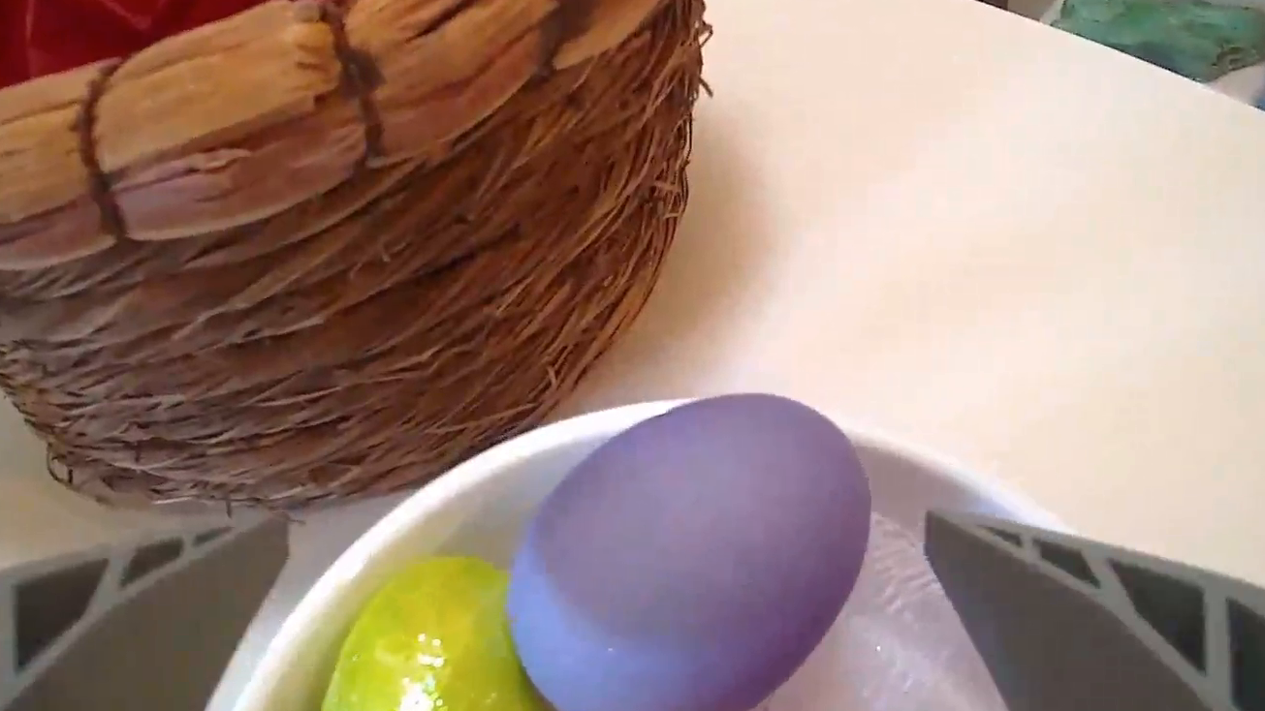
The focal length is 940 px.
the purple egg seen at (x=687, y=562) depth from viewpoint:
4.6 in
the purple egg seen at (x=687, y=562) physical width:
2.1 in
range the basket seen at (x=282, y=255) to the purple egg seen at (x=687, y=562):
3.4 in
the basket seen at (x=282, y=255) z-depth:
6.2 in
